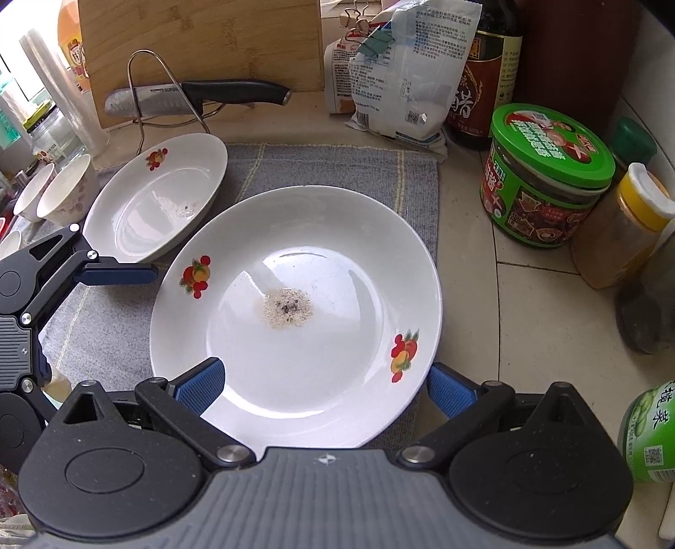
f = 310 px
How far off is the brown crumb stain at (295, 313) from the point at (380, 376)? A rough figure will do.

75 millimeters.

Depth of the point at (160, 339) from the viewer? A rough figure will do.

184 millimeters.

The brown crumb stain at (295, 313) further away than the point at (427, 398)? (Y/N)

Y.

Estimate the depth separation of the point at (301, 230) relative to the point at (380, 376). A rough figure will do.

68 millimeters.

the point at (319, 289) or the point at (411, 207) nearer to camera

The point at (319, 289).

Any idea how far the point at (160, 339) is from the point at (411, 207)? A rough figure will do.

212 millimeters.

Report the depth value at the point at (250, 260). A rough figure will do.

226 millimeters.

